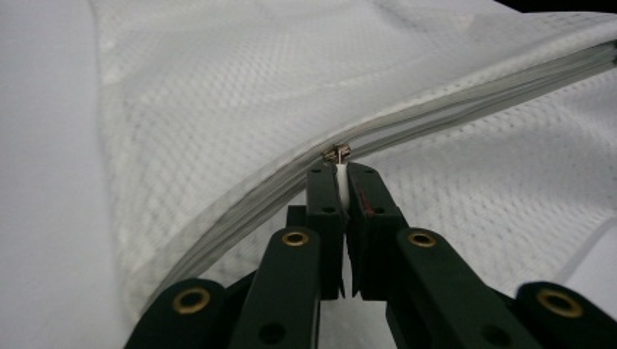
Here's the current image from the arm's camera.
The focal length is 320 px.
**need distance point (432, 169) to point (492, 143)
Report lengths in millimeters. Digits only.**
39

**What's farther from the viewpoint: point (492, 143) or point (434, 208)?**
point (492, 143)

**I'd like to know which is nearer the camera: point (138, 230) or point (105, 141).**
point (138, 230)

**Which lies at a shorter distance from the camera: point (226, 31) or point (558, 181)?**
point (558, 181)

